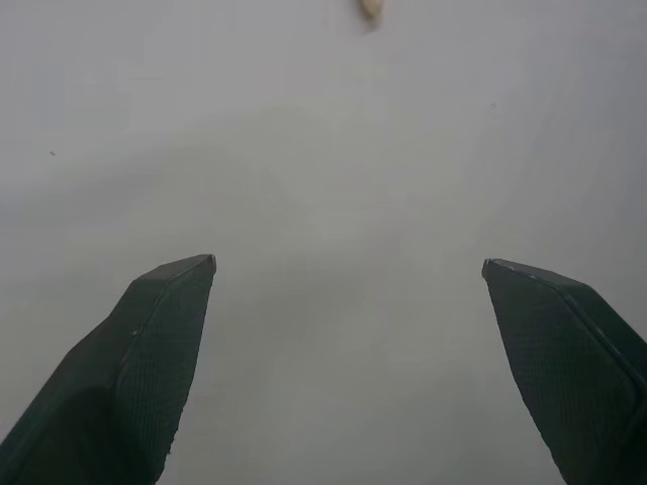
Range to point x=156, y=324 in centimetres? Estimated at 6.7 centimetres.
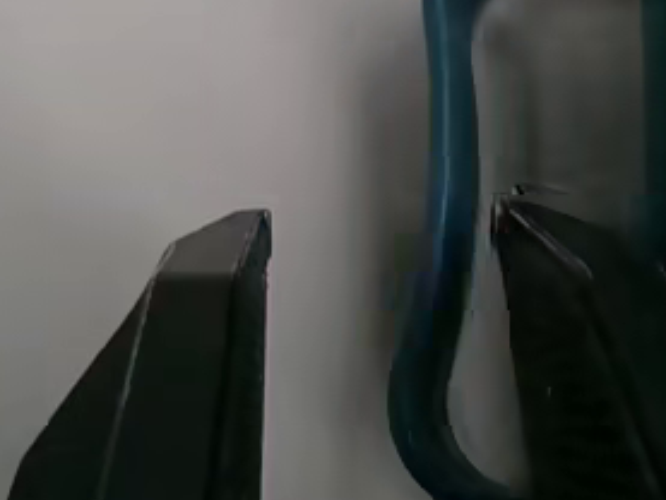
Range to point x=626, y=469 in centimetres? Estimated at 6.4 centimetres.
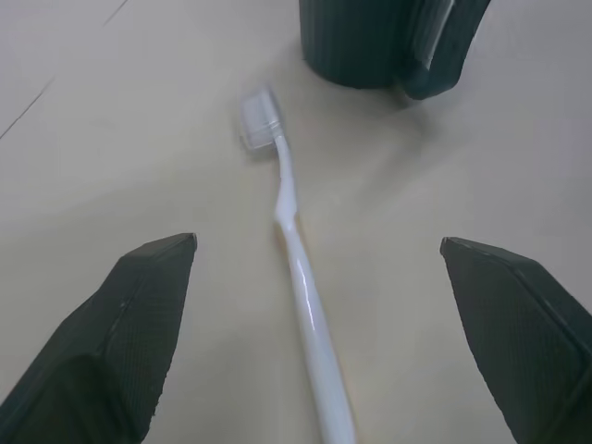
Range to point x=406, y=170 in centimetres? Estimated at 16.7 centimetres.
